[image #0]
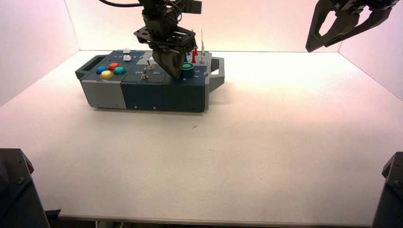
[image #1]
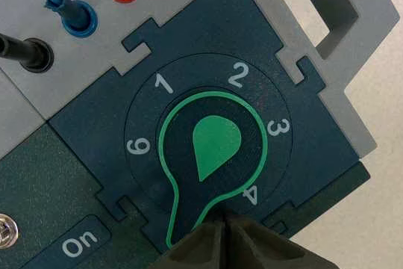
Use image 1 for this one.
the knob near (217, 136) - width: 0.02 m
